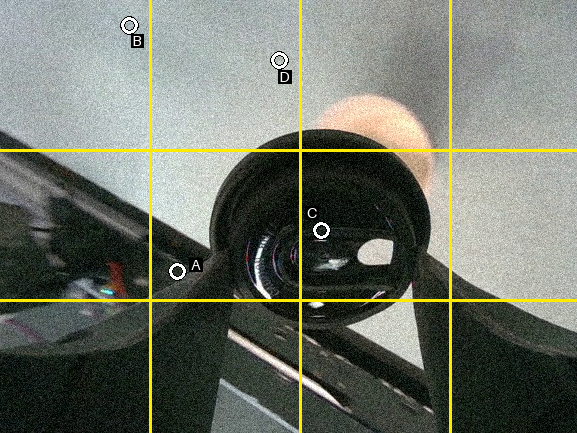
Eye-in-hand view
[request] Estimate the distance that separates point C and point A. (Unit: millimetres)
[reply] ~377 millimeters
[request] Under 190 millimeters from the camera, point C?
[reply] Yes
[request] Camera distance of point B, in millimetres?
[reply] ~437 millimeters
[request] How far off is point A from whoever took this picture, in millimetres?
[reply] ~481 millimeters
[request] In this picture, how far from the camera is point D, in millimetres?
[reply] ~361 millimeters
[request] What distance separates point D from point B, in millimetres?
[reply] ~190 millimeters
